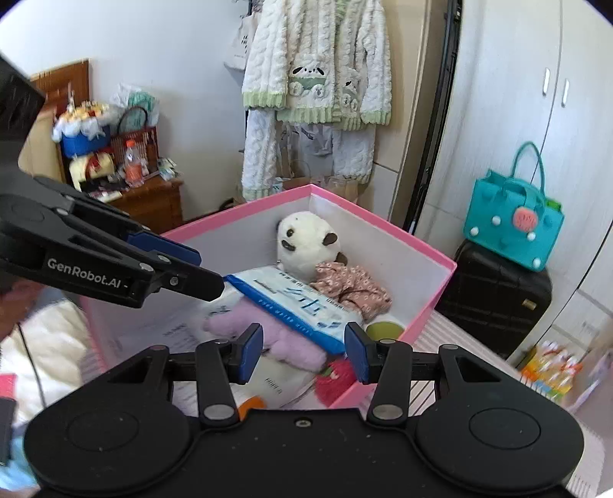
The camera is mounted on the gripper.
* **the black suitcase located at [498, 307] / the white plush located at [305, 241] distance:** 0.741m
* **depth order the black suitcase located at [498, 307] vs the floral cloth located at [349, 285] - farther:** the black suitcase
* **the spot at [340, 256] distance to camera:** 0.329m
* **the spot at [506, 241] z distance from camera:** 0.680m
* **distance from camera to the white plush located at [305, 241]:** 0.306m
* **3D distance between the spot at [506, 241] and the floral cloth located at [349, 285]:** 0.669m
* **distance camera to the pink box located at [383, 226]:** 0.299m
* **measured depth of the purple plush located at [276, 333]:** 0.241m
